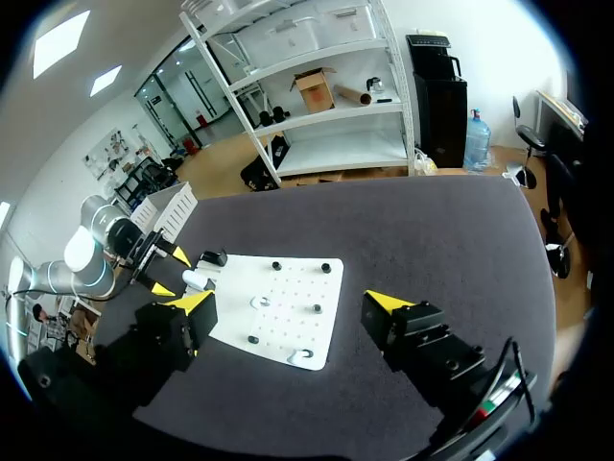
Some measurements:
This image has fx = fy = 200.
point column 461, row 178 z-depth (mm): 291
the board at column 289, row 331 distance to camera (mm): 242
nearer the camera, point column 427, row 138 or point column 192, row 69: point column 427, row 138
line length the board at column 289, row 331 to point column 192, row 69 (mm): 4359
